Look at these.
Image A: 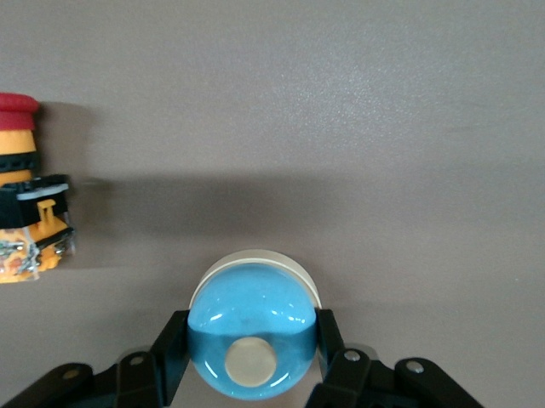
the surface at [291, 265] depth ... 6.0 in
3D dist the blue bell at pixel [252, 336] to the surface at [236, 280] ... 0.9 in
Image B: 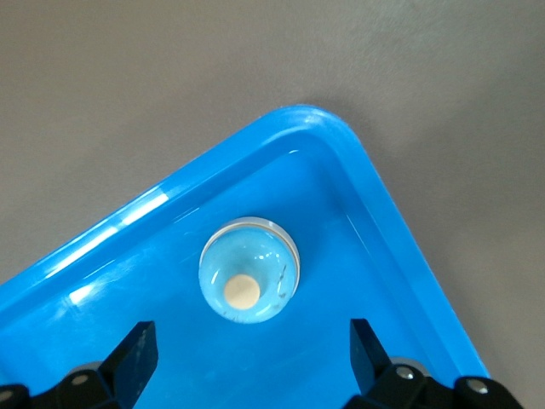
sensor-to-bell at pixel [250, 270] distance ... 7.2 in
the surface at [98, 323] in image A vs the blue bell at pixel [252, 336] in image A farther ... the surface at [98, 323] in image A
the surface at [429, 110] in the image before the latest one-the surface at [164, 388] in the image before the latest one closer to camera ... the surface at [164, 388] in the image before the latest one
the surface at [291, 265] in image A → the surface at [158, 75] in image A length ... 4.1 in
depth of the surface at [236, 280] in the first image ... 5.3 in
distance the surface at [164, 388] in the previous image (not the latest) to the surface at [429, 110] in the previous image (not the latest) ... 6.2 in
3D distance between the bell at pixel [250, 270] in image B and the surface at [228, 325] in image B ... 2.8 in
